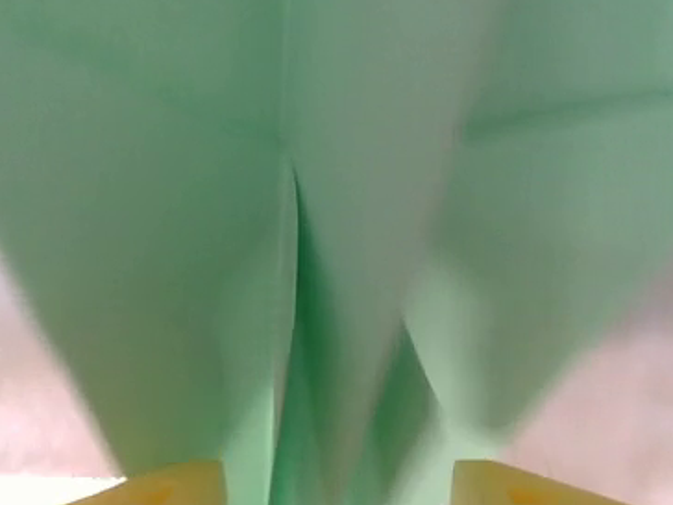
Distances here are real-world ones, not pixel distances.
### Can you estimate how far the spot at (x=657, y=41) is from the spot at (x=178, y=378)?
Roughly 8.1 centimeters

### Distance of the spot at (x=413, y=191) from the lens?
Roughly 9.9 centimeters

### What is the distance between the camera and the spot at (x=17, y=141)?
Roughly 9.3 centimeters

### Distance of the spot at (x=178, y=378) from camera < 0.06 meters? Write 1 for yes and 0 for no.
0

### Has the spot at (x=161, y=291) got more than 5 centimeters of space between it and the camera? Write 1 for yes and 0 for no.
1

